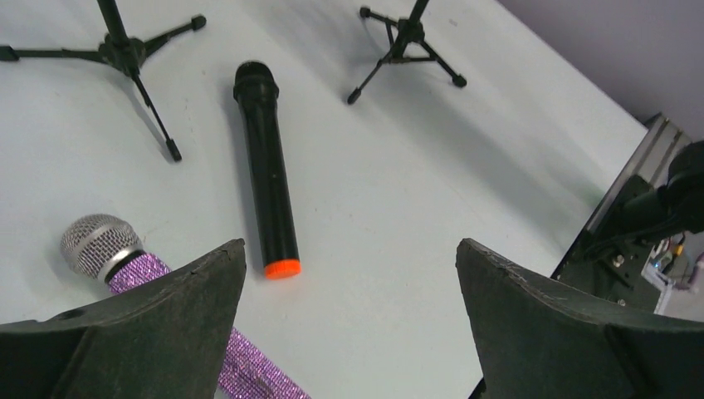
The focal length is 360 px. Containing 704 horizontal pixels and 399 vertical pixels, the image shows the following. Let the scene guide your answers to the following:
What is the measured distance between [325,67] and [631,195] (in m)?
0.482

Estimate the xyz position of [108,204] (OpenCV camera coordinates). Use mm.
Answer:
(-227, 4, 327)

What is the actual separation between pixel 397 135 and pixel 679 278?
0.428 m

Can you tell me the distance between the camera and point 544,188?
495 mm

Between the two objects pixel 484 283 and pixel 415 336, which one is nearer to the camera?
pixel 484 283

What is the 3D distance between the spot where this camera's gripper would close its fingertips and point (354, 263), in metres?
0.223

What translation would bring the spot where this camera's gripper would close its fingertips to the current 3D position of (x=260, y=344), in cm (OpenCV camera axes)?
(-8.0, 10.6, 16.0)

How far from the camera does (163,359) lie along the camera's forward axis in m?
0.084

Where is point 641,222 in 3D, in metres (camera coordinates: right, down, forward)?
(0.371, 0.029, 0.458)

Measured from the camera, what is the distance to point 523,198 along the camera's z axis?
0.475 m

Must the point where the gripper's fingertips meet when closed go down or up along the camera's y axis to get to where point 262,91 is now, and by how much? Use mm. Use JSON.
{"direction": "up", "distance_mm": 136}

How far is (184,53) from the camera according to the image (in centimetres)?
43.0

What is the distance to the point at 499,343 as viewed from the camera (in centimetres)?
10.4

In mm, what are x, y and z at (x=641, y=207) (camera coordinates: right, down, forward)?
(372, 10, 459)

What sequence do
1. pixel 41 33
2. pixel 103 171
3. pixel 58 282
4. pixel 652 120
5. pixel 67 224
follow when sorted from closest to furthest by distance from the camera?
pixel 58 282, pixel 67 224, pixel 103 171, pixel 41 33, pixel 652 120

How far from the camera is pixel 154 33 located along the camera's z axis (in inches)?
17.01

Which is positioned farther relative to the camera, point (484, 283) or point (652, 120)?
point (652, 120)

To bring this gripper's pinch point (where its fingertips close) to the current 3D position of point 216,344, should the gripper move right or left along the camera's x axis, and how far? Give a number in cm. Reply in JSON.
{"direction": "left", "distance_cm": 4.3}

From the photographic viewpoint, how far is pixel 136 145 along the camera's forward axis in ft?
1.181

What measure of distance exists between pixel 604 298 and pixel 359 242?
0.313 metres

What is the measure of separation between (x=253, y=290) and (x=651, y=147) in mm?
690

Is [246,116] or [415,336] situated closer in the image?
[415,336]

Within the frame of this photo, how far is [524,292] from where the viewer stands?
0.089 meters

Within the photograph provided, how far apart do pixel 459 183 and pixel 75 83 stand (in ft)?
1.473

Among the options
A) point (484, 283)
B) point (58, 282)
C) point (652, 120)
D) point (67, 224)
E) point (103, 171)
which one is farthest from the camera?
point (652, 120)

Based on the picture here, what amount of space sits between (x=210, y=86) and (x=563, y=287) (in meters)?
0.425

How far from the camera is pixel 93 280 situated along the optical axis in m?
0.296
